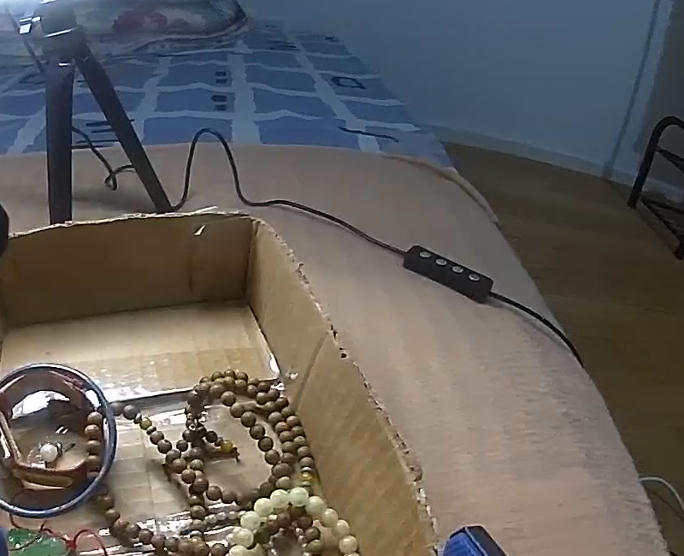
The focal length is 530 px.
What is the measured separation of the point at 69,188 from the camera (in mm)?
334

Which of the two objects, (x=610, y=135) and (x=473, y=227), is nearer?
(x=473, y=227)

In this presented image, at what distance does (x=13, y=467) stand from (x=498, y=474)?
0.242m

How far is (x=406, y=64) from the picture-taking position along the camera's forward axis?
1592 millimetres

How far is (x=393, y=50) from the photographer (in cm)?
155.6

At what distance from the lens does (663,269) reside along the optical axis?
53.08 inches

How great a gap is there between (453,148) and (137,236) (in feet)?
5.170

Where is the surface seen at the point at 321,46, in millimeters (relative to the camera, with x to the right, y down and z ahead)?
(-24, -595, 1265)

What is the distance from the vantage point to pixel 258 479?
0.227 meters

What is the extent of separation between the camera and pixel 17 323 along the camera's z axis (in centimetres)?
27.4

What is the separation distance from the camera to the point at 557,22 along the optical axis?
61.04 inches

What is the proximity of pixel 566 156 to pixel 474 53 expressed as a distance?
0.545 metres

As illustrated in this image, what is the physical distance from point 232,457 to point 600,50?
1946mm

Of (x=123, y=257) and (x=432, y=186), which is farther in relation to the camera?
(x=432, y=186)

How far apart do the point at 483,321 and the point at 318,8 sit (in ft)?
4.471

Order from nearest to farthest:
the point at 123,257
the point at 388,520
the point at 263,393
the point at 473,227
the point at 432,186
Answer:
1. the point at 388,520
2. the point at 263,393
3. the point at 123,257
4. the point at 473,227
5. the point at 432,186

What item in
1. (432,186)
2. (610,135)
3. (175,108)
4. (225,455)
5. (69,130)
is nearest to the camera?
(225,455)

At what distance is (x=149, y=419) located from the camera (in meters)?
0.224

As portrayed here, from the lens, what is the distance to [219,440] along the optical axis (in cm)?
23.4

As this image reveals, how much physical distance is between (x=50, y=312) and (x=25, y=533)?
147mm

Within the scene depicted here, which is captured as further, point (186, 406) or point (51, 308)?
point (51, 308)

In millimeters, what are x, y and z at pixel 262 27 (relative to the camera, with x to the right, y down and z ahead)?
(-188, -732, 1399)

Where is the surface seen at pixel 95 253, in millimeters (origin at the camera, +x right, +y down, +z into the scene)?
(-140, -17, 280)
